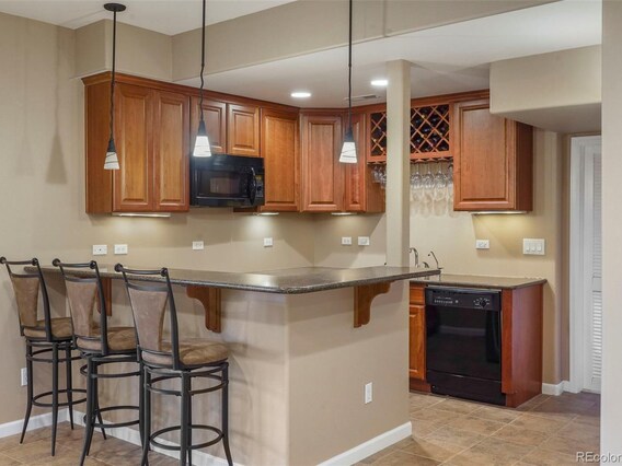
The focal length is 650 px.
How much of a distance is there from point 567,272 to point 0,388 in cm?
420

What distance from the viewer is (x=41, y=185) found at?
4.29 m

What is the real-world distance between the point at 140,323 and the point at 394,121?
6.62 ft

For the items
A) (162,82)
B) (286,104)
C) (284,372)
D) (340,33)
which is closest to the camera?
(284,372)

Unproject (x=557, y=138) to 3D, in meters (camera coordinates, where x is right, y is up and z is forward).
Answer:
(1.91, 0.73, 5.12)

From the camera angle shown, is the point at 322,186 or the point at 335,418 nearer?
the point at 335,418

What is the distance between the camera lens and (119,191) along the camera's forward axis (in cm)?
442

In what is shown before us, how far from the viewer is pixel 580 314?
5.23 m

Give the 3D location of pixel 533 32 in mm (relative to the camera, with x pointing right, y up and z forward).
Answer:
(1212, 1094, 3592)

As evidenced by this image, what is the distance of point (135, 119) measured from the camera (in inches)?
178

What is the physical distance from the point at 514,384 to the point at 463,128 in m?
1.97

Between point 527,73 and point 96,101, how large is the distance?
9.35 ft

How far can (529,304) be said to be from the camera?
4959mm

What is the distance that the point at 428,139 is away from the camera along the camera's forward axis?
5382 mm

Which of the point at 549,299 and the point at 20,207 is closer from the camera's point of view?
the point at 20,207

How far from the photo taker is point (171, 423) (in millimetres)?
3712

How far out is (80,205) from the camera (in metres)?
4.49

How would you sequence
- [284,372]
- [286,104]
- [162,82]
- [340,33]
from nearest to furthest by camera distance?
[284,372]
[340,33]
[162,82]
[286,104]

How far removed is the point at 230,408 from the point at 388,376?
1023 millimetres

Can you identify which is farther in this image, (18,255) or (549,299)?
(549,299)

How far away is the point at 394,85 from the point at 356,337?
160 cm

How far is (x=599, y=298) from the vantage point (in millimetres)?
5231

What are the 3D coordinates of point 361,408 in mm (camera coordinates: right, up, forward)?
(287, -993, 3706)
